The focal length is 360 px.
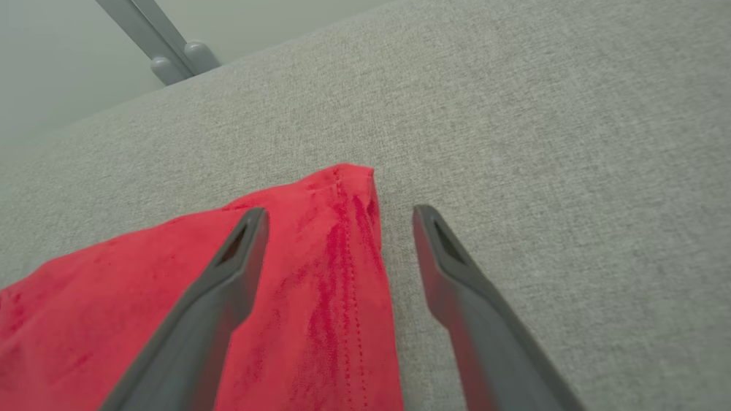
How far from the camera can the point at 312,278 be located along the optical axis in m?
0.125

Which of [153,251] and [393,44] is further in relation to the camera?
[393,44]

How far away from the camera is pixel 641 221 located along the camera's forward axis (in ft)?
0.457

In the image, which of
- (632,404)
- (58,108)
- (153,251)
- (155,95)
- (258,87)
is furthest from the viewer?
(58,108)

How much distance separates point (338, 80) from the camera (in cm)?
21.8

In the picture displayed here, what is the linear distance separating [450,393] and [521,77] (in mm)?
148

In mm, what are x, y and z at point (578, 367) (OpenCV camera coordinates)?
(67, 51, 122)

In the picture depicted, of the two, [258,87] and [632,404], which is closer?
[632,404]

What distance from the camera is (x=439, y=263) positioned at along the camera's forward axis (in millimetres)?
87

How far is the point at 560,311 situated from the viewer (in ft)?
0.427

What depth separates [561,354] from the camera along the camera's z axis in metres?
0.124

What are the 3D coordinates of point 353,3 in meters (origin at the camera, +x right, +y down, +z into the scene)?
(-0.017, -0.312, 0.542)

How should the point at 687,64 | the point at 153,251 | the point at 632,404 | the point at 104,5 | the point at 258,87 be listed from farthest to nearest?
the point at 104,5
the point at 258,87
the point at 687,64
the point at 153,251
the point at 632,404

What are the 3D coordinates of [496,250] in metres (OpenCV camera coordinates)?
(0.050, 0.017, 0.144)

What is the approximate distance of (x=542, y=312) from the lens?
0.131 metres

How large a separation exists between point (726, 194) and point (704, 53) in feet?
0.253

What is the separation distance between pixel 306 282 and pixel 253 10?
0.536 m

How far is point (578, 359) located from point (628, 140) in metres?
0.092

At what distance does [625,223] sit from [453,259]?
0.090 metres

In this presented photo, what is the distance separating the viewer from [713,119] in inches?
6.04

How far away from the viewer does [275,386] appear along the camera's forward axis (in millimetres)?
117

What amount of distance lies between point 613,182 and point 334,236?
0.110 metres

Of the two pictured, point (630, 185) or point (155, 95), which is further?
point (155, 95)
